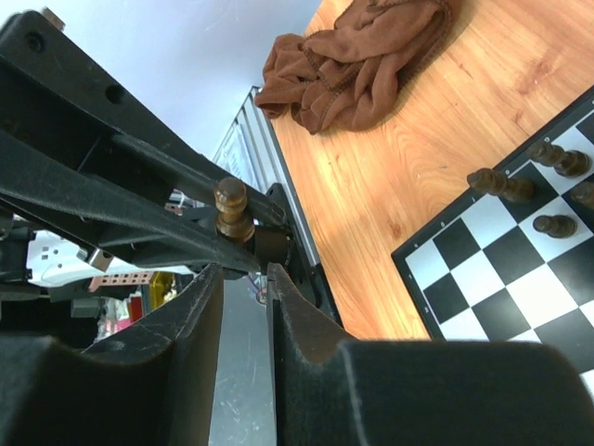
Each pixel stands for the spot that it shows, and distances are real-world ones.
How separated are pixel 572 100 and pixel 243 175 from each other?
48.5cm

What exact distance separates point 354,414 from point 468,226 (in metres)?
0.32

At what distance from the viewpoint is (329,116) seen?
0.45 m

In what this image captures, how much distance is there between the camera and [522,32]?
1.055 feet

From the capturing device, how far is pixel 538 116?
30.5 cm

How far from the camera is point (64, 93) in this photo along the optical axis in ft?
0.47

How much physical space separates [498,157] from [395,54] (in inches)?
5.51

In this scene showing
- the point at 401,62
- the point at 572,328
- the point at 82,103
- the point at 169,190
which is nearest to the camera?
the point at 82,103

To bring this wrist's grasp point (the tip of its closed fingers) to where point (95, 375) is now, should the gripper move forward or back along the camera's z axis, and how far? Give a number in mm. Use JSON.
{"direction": "back", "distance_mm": 106}

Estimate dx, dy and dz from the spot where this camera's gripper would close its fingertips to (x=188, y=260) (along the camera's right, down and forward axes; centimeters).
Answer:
(-2.9, -0.2, 2.8)

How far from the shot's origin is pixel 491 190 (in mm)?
271

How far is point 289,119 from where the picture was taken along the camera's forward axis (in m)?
0.59

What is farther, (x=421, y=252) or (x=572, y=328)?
(x=421, y=252)

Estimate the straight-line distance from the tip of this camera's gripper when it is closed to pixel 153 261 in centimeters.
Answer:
6.2

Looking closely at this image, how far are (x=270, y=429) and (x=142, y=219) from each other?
0.48 metres

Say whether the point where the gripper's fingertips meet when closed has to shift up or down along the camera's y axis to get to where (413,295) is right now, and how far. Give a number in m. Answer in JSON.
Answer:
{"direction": "down", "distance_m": 0.045}

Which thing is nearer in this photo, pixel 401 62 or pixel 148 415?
pixel 148 415

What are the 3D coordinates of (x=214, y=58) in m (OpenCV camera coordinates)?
(-0.133, -0.266, 0.630)

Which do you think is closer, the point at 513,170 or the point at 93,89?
the point at 93,89

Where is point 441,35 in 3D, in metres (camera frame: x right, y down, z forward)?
(0.129, -0.169, 0.370)

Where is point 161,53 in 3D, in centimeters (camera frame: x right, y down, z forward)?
(-20.9, -26.2, 59.7)

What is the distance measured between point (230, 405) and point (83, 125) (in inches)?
22.71

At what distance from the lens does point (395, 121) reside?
418 mm

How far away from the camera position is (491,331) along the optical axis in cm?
30.0

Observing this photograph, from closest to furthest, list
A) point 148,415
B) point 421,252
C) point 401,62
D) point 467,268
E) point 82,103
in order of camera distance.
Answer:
point 148,415 < point 82,103 < point 467,268 < point 421,252 < point 401,62

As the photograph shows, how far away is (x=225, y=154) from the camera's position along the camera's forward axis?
0.76 m

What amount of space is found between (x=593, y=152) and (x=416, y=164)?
148 mm
